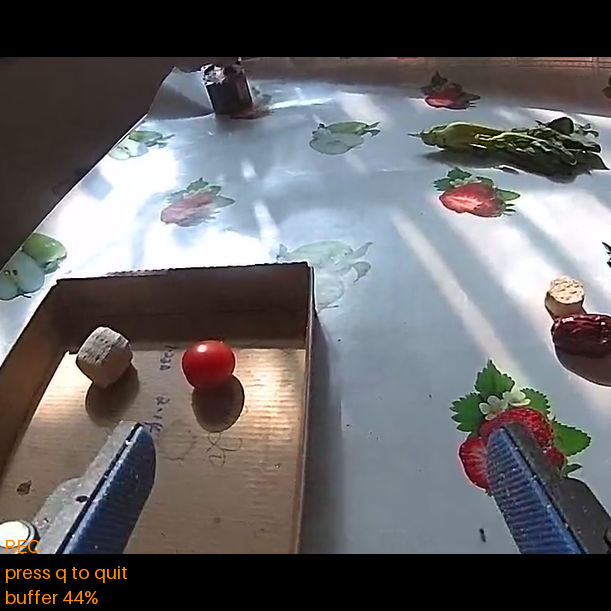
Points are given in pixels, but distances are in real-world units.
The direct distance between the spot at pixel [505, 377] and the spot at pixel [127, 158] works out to 50.4 centimetres.
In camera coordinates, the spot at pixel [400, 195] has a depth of 45.3 centimetres.
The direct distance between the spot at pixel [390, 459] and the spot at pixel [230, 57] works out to 56.8 centimetres.
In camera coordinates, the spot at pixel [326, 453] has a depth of 27.0 centimetres.
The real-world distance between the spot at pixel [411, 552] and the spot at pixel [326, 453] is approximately 7.3 centimetres.
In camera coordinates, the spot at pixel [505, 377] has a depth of 28.8 centimetres.
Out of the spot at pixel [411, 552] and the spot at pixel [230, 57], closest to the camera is the spot at pixel [411, 552].
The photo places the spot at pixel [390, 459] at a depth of 26.1 centimetres.
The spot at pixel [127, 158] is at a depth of 58.5 centimetres.
